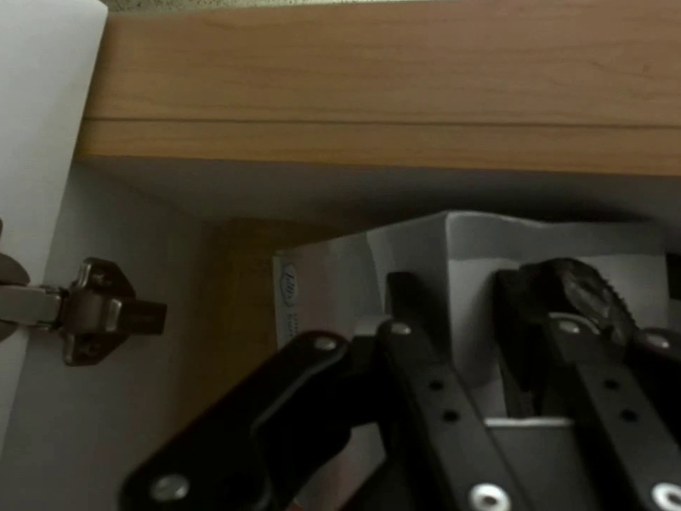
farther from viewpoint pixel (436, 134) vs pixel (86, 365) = pixel (86, 365)
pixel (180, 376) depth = 32.6 cm
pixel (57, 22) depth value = 21.3 cm
